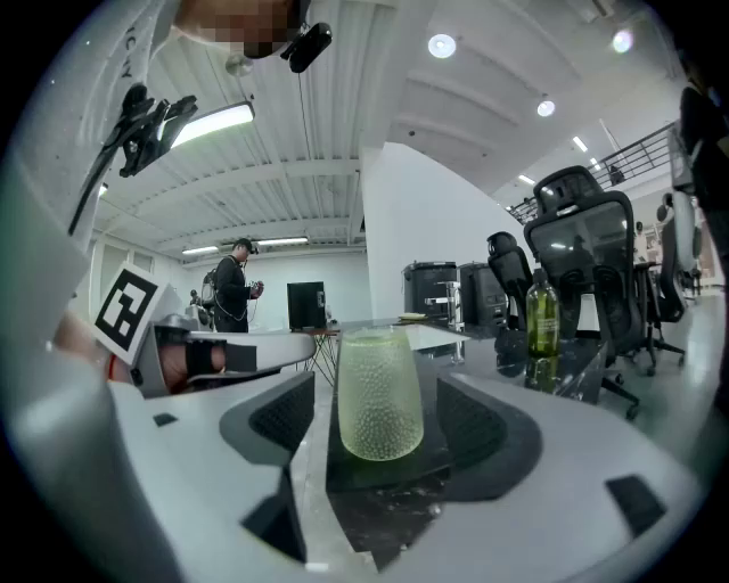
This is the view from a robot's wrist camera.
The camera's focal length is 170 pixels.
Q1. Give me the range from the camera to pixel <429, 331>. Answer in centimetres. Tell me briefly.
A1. Relative to the camera, pixel <429, 331> sits at a depth of 60.5 centimetres.

